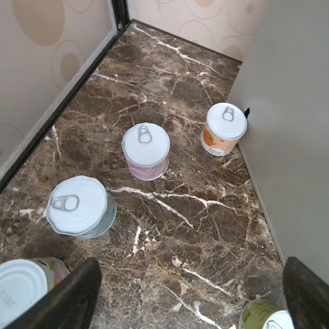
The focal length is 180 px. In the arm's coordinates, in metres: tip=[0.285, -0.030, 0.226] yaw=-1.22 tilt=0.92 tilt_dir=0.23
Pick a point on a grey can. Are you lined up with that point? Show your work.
Grey can: at (80, 206)
Going straight down, the gripper lands at: (165, 263)
Offset right in the image ~ -0.121 m
Offset up in the image ~ 0.066 m
Image right, in the arm's axes = (cos(yaw), sin(yaw)) = (cos(-1.22), sin(-1.22)) = (0.344, -0.939)
Image up, in the arm's axes = (-sin(yaw), cos(yaw)) = (0.939, 0.344)
Move = offset right * image right + offset up * image up = -0.121 * (0.344, -0.939) + 0.066 * (0.939, 0.344) = (0.020, 0.136) m
Goal = tip + move = (0.285, -0.030) + (0.020, 0.136) = (0.305, 0.106) m
Length of the move = sqrt(0.020**2 + 0.136**2) = 0.137 m
Lined up (within 0.02 m)? 0.137 >= 0.02, so no
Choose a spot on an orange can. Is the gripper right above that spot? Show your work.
Orange can: at (224, 129)
Going straight down, the gripper lands at: (165, 263)
Offset right in the image ~ 0.091 m
Offset up in the image ~ 0.199 m
Image right, in the arm's axes = (cos(yaw), sin(yaw)) = (cos(-1.22), sin(-1.22)) = (0.344, -0.939)
Image up, in the arm's axes = (-sin(yaw), cos(yaw)) = (0.939, 0.344)
Move = offset right * image right + offset up * image up = 0.091 * (0.344, -0.939) + 0.199 * (0.939, 0.344) = (0.218, -0.017) m
Goal = tip + move = (0.285, -0.030) + (0.218, -0.017) = (0.503, -0.047) m
Length of the move = sqrt(0.218**2 + (-0.017)**2) = 0.219 m
Lined up (within 0.02 m)? 0.219 >= 0.02, so no
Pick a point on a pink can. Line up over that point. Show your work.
Pink can: at (146, 151)
Going straight down, the gripper lands at: (165, 263)
Offset right in the image ~ -0.041 m
Offset up in the image ~ 0.150 m
Image right, in the arm's axes = (cos(yaw), sin(yaw)) = (cos(-1.22), sin(-1.22)) = (0.344, -0.939)
Image up, in the arm's axes = (-sin(yaw), cos(yaw)) = (0.939, 0.344)
Move = offset right * image right + offset up * image up = -0.041 * (0.344, -0.939) + 0.150 * (0.939, 0.344) = (0.127, 0.090) m
Goal = tip + move = (0.285, -0.030) + (0.127, 0.090) = (0.412, 0.060) m
Length of the move = sqrt(0.127**2 + 0.090**2) = 0.156 m
Lined up already (within 0.02 m)? 0.156 >= 0.02, so no
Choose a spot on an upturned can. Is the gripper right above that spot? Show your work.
Upturned can: at (9, 293)
Going straight down, the gripper lands at: (165, 263)
Offset right in the image ~ -0.174 m
Offset up in the image ~ -0.026 m
Image right, in the arm's axes = (cos(yaw), sin(yaw)) = (cos(-1.22), sin(-1.22)) = (0.344, -0.939)
Image up, in the arm's axes = (-sin(yaw), cos(yaw)) = (0.939, 0.344)
Move = offset right * image right + offset up * image up = -0.174 * (0.344, -0.939) + (-0.026) * (0.939, 0.344) = (-0.084, 0.154) m
Goal = tip + move = (0.285, -0.030) + (-0.084, 0.154) = (0.201, 0.124) m
Length of the move = sqrt((-0.084)**2 + 0.154**2) = 0.175 m
Lined up (within 0.02 m)? 0.175 >= 0.02, so no
